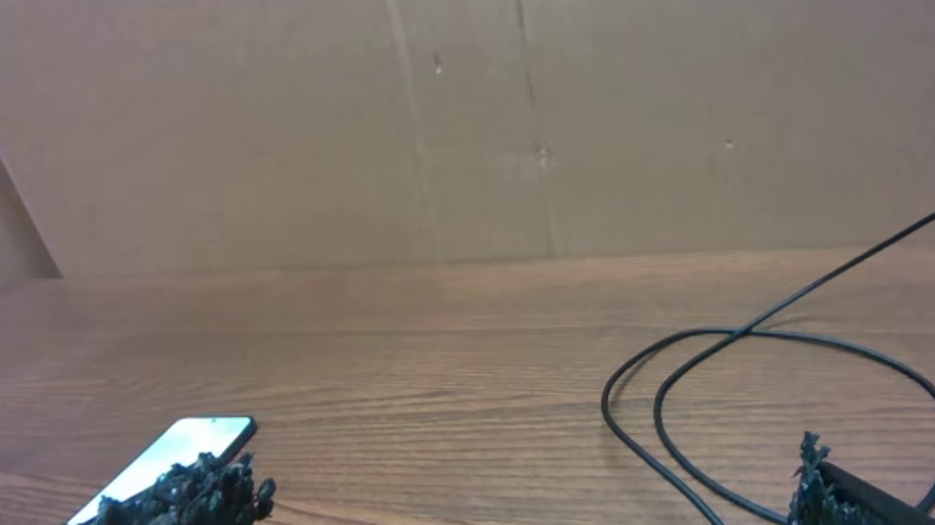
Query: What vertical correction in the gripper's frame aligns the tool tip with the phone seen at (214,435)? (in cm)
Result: down by 21.2
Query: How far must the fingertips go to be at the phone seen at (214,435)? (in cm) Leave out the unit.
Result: 41.5
